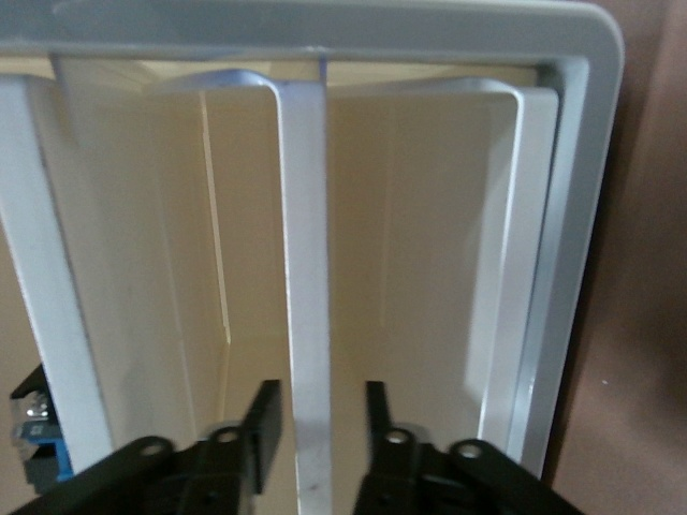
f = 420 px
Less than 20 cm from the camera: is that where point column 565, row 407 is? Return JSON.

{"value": true}

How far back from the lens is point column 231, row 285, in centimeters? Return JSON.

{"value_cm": 42.6}

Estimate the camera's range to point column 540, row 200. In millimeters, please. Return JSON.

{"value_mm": 125}

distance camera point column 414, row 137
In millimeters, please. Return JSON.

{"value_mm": 205}

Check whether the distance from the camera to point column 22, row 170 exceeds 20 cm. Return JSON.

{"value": false}

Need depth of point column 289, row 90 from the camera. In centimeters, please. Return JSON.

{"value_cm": 10.0}

